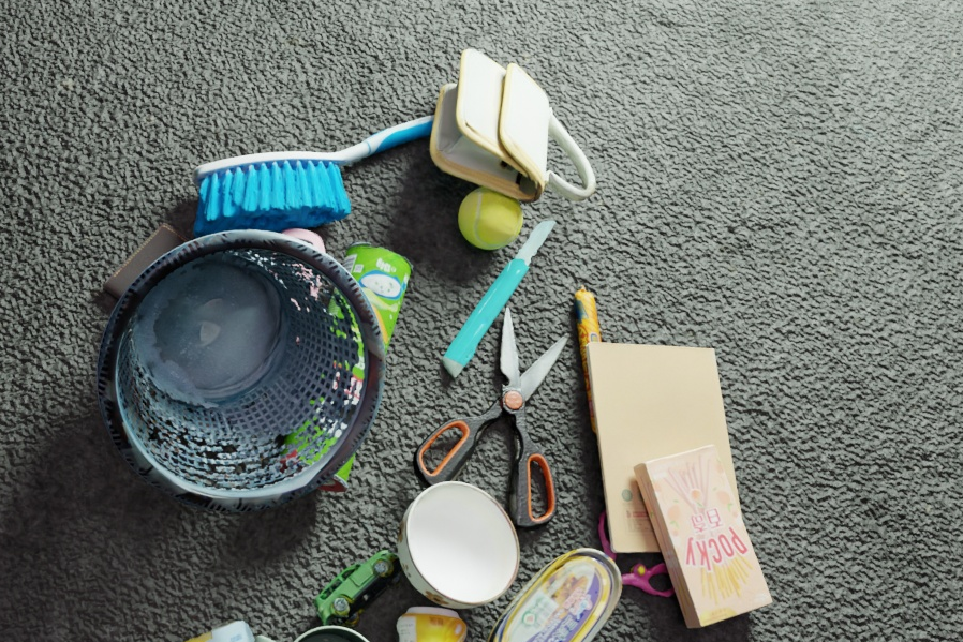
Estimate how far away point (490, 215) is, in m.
0.974
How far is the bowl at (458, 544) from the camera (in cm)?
89.1
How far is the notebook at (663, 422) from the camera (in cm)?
96.5
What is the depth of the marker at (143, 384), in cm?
94.5
